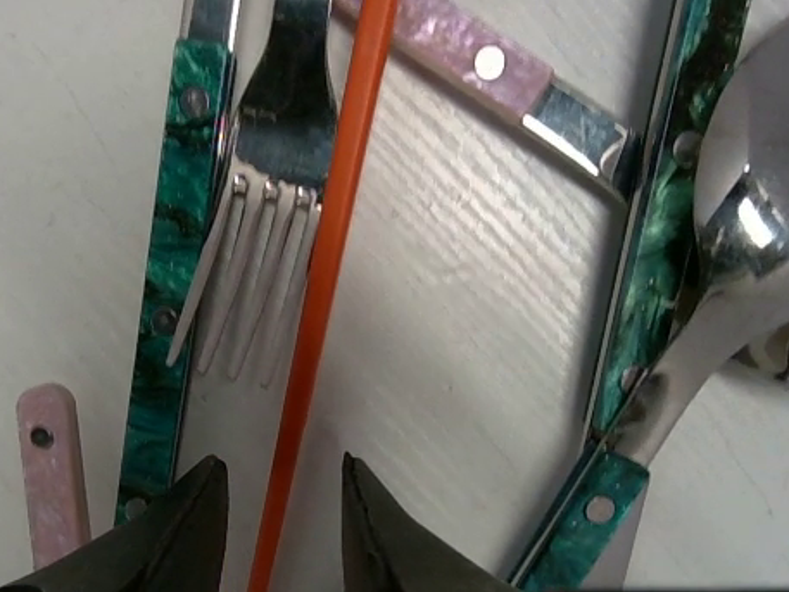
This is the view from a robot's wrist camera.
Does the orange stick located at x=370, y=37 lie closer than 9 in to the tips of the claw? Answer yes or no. yes
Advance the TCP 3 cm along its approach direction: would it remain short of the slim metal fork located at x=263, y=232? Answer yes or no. yes
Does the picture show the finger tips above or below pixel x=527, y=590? above
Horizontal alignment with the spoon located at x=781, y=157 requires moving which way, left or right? right
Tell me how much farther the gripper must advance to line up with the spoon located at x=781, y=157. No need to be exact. around 0.03 m
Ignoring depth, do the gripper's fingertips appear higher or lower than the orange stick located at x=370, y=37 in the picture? lower
